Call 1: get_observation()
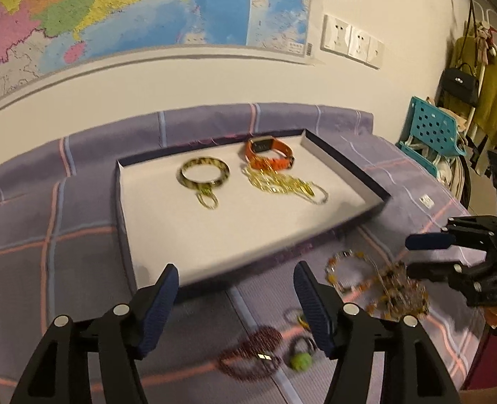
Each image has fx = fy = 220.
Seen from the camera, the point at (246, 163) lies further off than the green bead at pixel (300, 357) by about 18cm.
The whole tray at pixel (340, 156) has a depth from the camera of 30cm.
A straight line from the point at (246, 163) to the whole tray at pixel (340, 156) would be 14cm long.
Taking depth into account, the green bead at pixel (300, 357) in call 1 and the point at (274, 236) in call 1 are 12cm apart.
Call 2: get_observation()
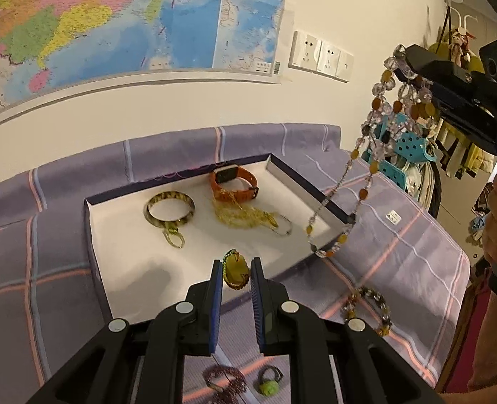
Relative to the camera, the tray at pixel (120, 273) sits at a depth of 18cm.
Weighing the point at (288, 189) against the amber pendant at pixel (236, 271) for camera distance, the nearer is the amber pendant at pixel (236, 271).
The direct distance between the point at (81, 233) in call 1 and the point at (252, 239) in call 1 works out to 18cm.
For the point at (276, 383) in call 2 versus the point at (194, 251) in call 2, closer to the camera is the point at (276, 383) in call 2.
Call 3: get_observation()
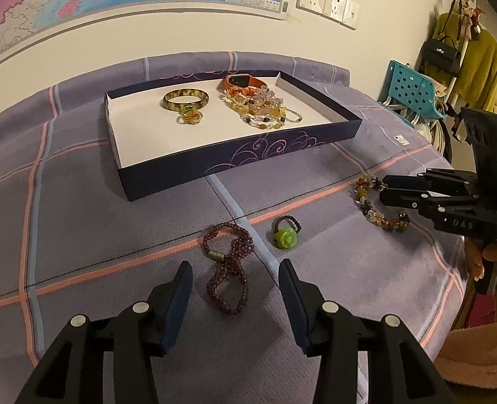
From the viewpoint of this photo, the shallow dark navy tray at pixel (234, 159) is 18cm away.
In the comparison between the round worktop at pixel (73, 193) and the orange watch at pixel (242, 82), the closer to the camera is the round worktop.
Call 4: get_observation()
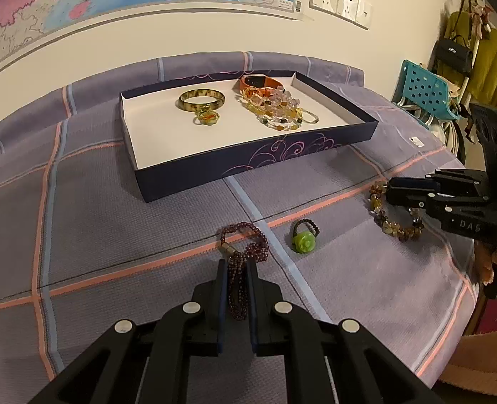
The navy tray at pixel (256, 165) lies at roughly 19cm from the camera.
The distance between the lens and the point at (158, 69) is 30cm.
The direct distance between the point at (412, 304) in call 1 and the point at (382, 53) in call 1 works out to 64cm.
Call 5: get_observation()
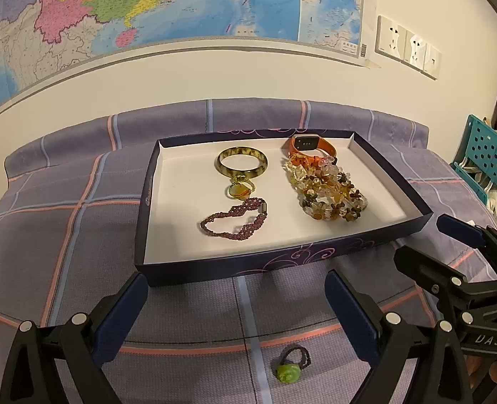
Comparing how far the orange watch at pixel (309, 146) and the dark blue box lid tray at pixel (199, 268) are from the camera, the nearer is the dark blue box lid tray.
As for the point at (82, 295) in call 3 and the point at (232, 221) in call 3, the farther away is the point at (232, 221) in call 3.
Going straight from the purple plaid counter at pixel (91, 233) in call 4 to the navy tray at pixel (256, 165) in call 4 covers 14cm.
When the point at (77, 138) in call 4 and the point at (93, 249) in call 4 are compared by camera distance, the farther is the point at (77, 138) in call 4.
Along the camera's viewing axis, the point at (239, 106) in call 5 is 34cm out.
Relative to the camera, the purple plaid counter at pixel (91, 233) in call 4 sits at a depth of 13cm.
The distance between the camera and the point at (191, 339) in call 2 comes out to 6cm.
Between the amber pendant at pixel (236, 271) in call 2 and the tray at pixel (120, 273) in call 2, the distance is 14cm.
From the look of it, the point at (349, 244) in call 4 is 15cm from the camera.
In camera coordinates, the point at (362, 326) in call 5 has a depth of 7cm.
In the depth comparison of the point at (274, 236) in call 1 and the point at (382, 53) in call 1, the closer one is the point at (274, 236) in call 1.
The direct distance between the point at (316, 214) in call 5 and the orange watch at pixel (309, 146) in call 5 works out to 13cm.
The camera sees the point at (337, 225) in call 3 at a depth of 17cm.
